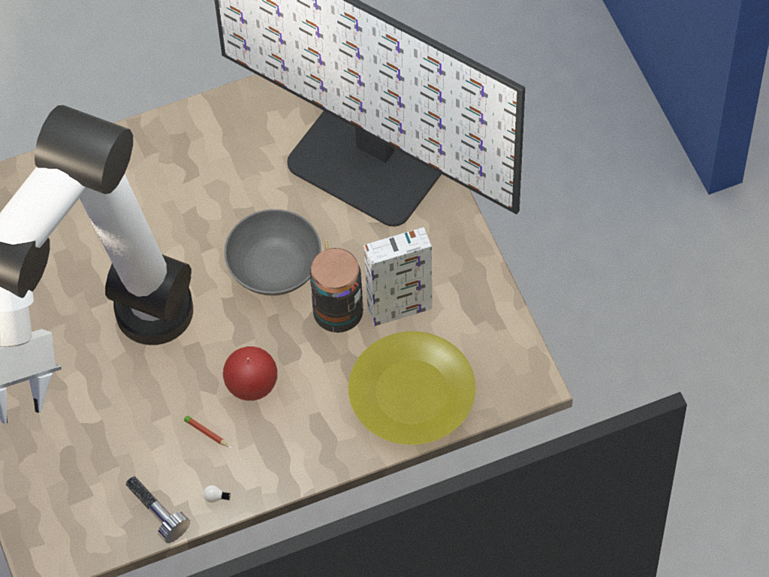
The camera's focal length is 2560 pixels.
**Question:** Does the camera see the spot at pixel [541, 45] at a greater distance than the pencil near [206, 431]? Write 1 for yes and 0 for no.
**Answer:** 1

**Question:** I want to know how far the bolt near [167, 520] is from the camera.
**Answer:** 3.68 m

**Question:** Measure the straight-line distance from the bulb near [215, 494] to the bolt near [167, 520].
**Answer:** 0.09 m

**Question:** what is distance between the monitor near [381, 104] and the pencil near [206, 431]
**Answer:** 0.56 m

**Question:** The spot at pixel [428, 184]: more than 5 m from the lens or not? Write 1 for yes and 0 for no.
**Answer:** 0

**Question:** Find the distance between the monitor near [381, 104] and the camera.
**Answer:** 3.85 m

